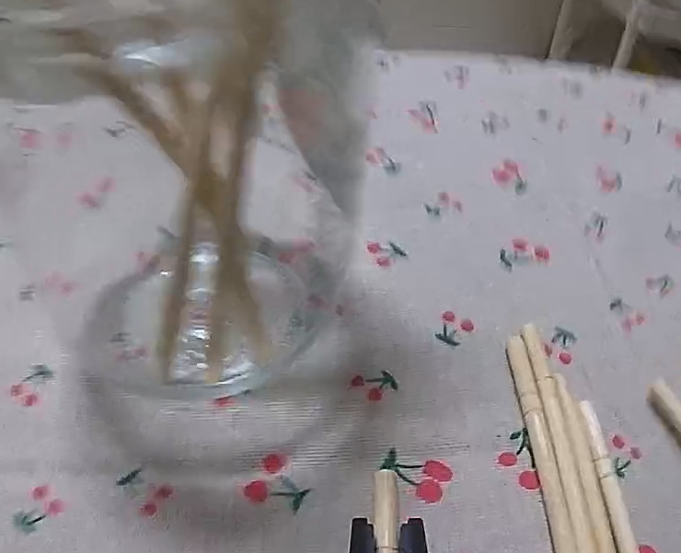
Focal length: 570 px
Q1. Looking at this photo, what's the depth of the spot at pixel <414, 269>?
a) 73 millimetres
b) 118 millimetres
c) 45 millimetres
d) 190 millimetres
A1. d

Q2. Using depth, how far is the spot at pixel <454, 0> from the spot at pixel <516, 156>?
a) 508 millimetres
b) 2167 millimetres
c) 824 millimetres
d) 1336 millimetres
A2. c

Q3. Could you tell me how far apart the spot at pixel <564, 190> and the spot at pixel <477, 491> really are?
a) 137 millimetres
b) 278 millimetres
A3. a

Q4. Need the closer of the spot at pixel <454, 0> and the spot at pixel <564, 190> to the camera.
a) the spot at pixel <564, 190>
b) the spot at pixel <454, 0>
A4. a

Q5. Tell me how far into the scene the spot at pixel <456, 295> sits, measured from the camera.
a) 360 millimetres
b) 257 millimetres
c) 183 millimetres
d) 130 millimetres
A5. c

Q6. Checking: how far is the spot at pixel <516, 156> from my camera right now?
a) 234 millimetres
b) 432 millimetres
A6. a

